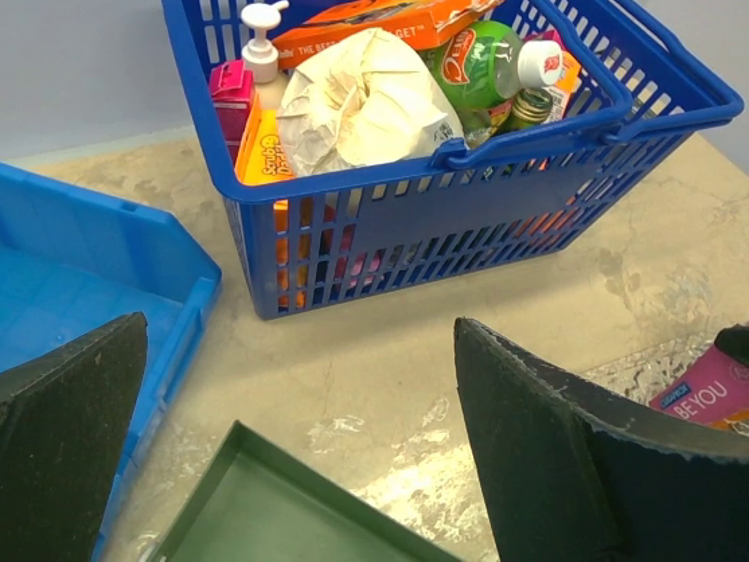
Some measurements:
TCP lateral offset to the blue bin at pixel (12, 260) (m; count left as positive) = +0.270
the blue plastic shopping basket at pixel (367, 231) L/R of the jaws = right
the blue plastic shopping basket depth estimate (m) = 0.372
